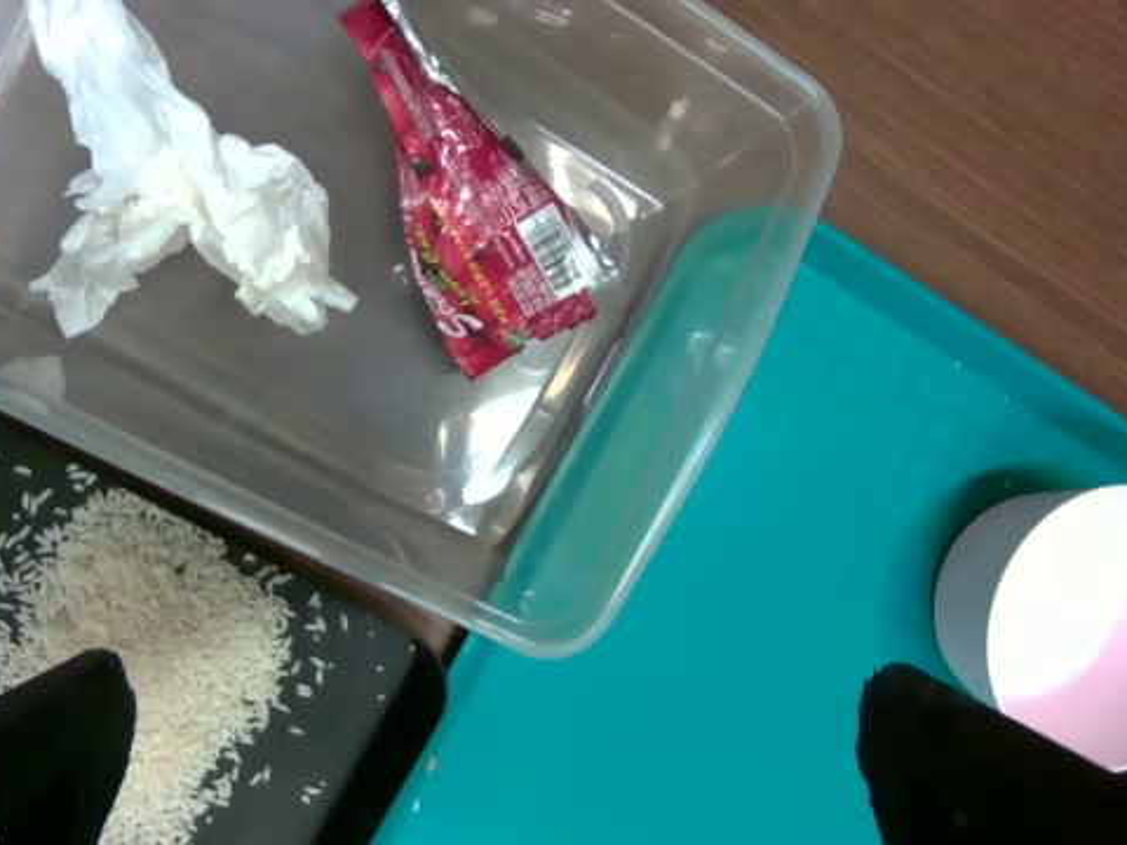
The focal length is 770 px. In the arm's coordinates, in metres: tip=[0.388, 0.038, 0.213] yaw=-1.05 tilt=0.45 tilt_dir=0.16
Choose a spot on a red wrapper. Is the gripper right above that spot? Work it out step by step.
Red wrapper: at (487, 224)
Going straight down, the gripper lands at: (404, 486)
Error right in the image ≈ 0.028 m
Error up in the image ≈ 0.101 m
Image right, in the arm's axes = (cos(yaw), sin(yaw)) = (cos(-1.05), sin(-1.05)) = (0.498, -0.867)
Image up, in the arm's axes = (-sin(yaw), cos(yaw)) = (0.867, 0.498)
Move = error right × image right + error up × image up = 0.028 × (0.498, -0.867) + 0.101 × (0.867, 0.498) = (0.102, 0.026) m
Target = tip + move = (0.388, 0.038) + (0.102, 0.026) = (0.490, 0.064) m
Distance to move = √(0.102² + 0.026²) = 0.105 m
Lined up (within 0.02 m)? 0.105 ≥ 0.02, so no
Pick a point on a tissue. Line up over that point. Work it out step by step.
Tissue: at (181, 200)
Going straight down, the gripper lands at: (404, 486)
Error right in the image ≈ -0.075 m
Error up in the image ≈ 0.099 m
Image right, in the arm's axes = (cos(yaw), sin(yaw)) = (cos(-1.05), sin(-1.05)) = (0.498, -0.867)
Image up, in the arm's axes = (-sin(yaw), cos(yaw)) = (0.867, 0.498)
Move = error right × image right + error up × image up = -0.075 × (0.498, -0.867) + 0.099 × (0.867, 0.498) = (0.048, 0.114) m
Target = tip + move = (0.388, 0.038) + (0.048, 0.114) = (0.436, 0.152) m
Distance to move = √(0.048² + 0.114²) = 0.124 m
Lined up already (within 0.02 m)? 0.124 ≥ 0.02, so no
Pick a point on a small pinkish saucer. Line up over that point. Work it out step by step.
Small pinkish saucer: at (1085, 623)
Going straight down, the gripper lands at: (404, 486)
Error right in the image ≈ 0.313 m
Error up in the image ≈ -0.065 m
Image right, in the arm's axes = (cos(yaw), sin(yaw)) = (cos(-1.05), sin(-1.05)) = (0.498, -0.867)
Image up, in the arm's axes = (-sin(yaw), cos(yaw)) = (0.867, 0.498)
Move = error right × image right + error up × image up = 0.313 × (0.498, -0.867) + (-0.065) × (0.867, 0.498) = (0.100, -0.304) m
Target = tip + move = (0.388, 0.038) + (0.100, -0.304) = (0.488, -0.266) m
Distance to move = √(0.100² + (-0.304)²) = 0.320 m
Lined up already (within 0.02 m)? 0.320 ≥ 0.02, so no
